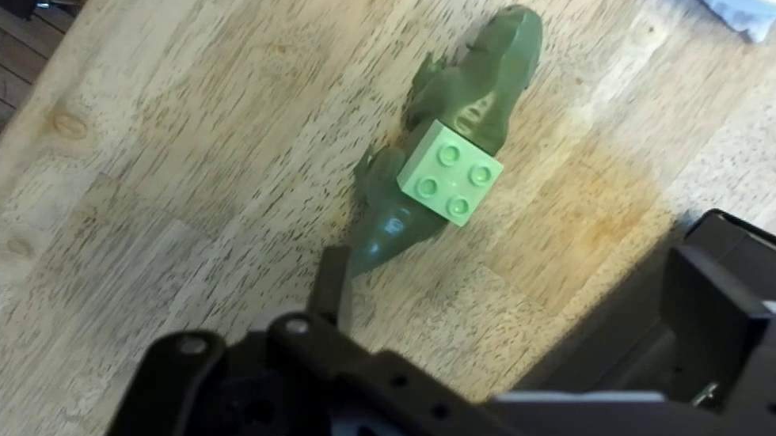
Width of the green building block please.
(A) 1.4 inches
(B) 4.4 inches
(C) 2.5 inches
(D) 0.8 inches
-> A
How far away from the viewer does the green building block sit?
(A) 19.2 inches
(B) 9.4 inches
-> B
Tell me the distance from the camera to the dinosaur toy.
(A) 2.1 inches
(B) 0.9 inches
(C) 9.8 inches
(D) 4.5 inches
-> C
